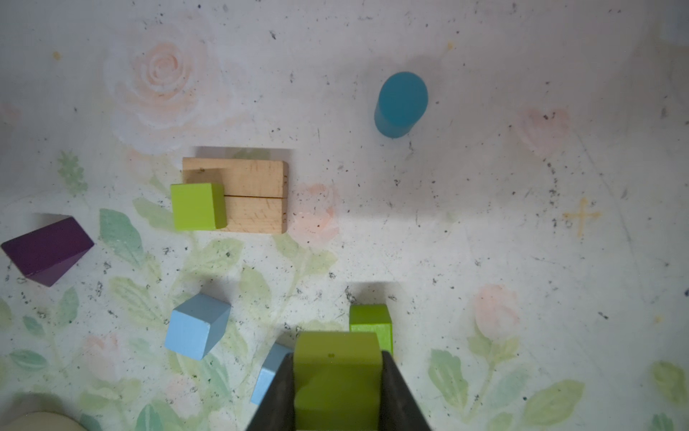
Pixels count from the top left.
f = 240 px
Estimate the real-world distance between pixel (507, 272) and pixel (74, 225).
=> 0.350 m
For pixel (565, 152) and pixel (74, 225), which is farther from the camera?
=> pixel (74, 225)
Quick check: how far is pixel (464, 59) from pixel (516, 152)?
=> 0.072 m
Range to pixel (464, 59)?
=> 0.170 m
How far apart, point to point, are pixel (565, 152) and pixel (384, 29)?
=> 0.153 m
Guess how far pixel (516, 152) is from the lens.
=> 0.175 m
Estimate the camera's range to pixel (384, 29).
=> 0.171 m
